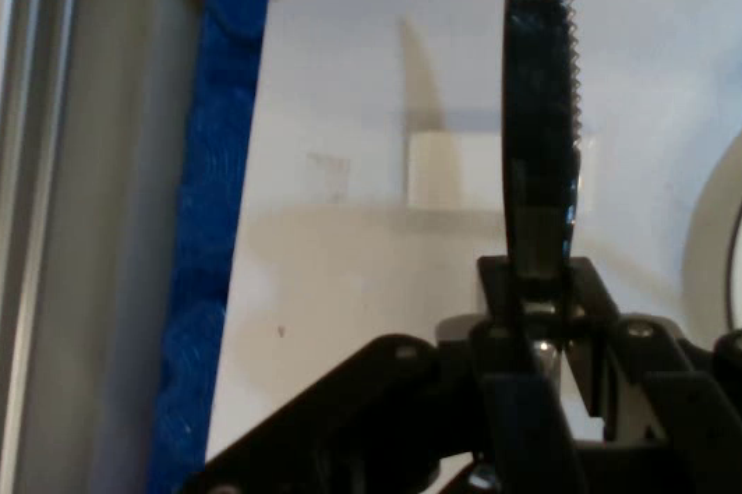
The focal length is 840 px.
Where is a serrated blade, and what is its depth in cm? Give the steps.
Position in the image: (540, 127)
Opposite edges: (502, 61), (575, 61)
Apparent size = 575 - 502 = 73 px
Actual size ≈ 1.3 cm
Distance = focal length × actual size / apparent size = 840 × 1.3 / 73 = 15.0 cm
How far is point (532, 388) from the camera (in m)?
0.111
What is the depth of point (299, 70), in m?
0.354
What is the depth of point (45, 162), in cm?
42.7
